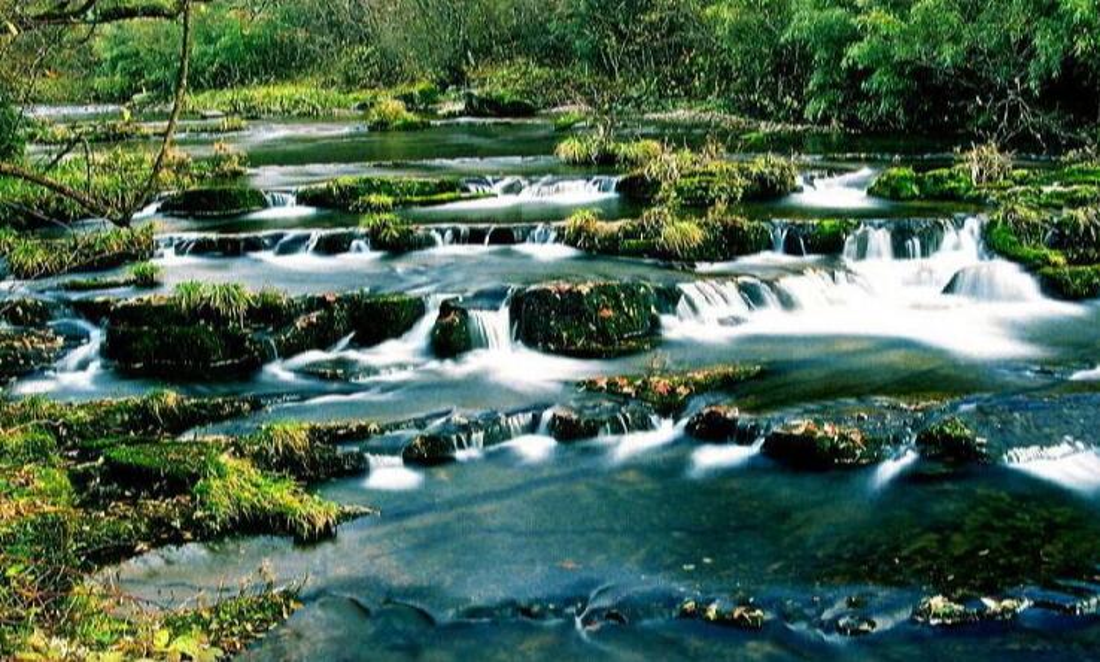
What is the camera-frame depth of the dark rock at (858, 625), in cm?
694.5
